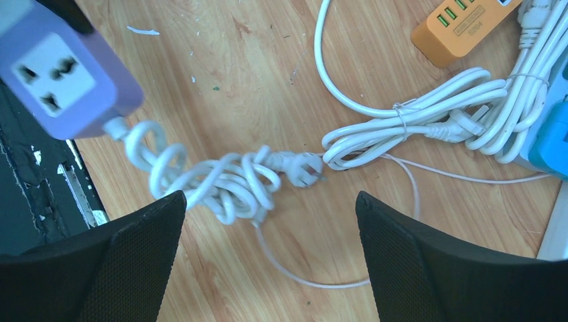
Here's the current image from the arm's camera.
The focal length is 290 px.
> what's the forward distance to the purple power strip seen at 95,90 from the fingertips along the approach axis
roughly 0.048 metres
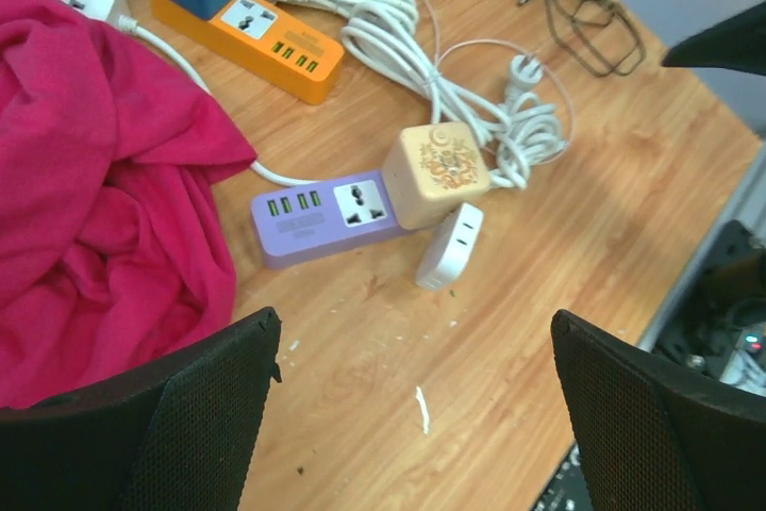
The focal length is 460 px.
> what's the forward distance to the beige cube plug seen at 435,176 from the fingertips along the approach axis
roughly 0.158 metres
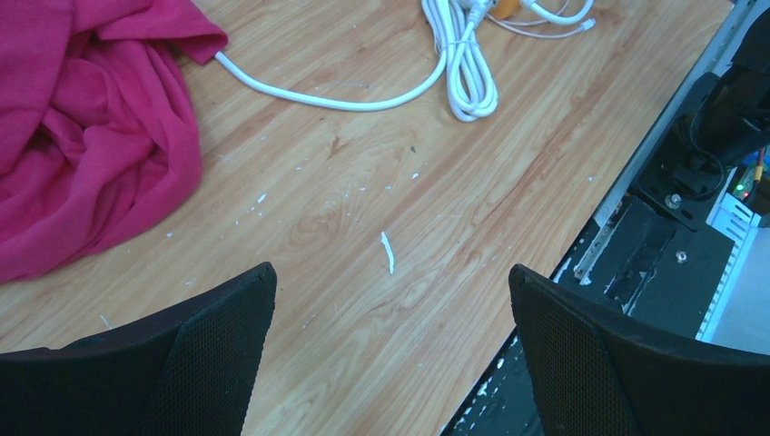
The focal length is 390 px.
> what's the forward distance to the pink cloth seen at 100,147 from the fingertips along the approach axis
roughly 0.119 metres
